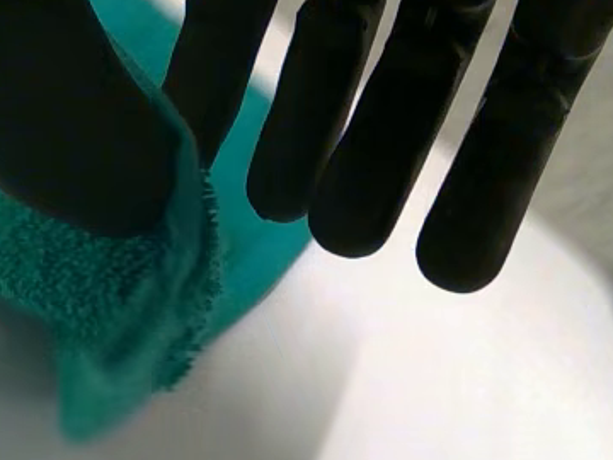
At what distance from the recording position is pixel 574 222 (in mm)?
666

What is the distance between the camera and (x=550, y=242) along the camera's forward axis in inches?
24.49

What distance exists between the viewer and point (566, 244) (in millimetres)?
660

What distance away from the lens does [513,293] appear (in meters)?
0.484

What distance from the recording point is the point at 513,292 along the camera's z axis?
0.484 meters

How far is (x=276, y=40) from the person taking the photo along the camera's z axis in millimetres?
623

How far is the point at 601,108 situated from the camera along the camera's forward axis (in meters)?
0.627

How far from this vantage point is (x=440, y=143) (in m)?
0.664
